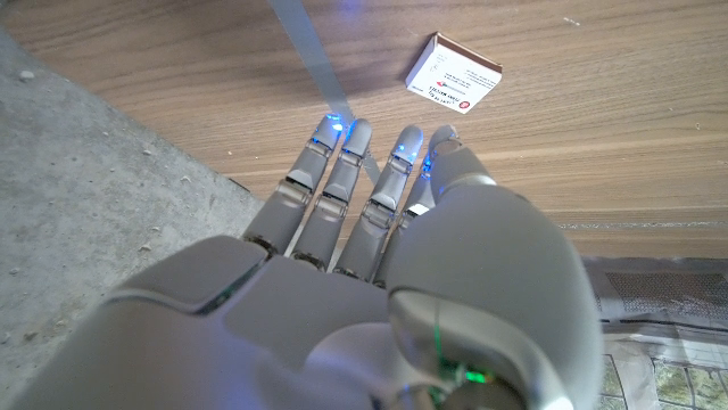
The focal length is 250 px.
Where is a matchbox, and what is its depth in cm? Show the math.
Location: (454, 73)
Endpoints: (418, 58), (486, 94)
Span in the image = sqrt((486 - 418)**2 + (94 - 58)**2) = 77 px
True span ~ 5.7 cm
Depth = focal length * true span / span in the image = 250 * 5.7 / 77 = 18.5 cm
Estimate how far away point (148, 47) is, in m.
0.18
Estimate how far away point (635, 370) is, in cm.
51.5
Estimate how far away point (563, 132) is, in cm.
23.2
